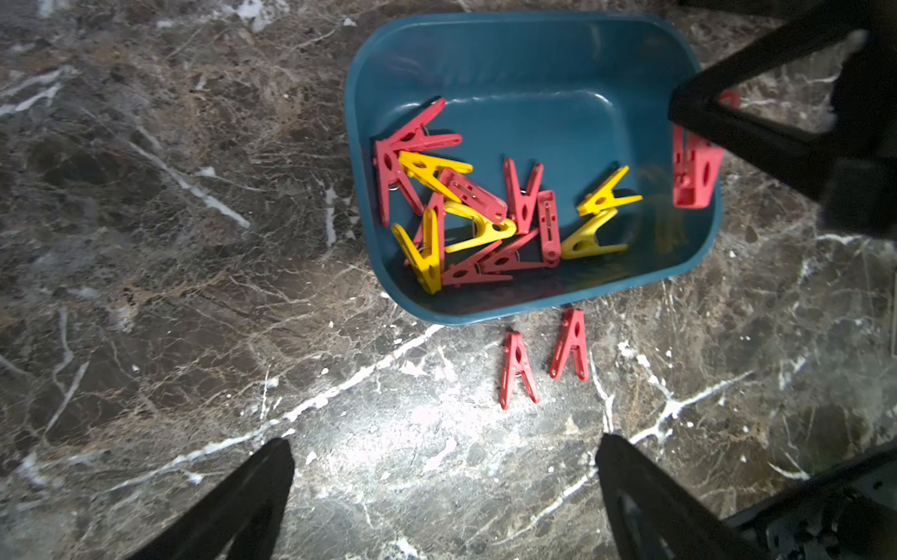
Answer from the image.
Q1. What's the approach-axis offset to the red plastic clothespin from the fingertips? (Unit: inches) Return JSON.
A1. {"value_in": 4.2}

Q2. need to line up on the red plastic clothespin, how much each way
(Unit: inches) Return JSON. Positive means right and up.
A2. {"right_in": 5.2, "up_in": 2.2}

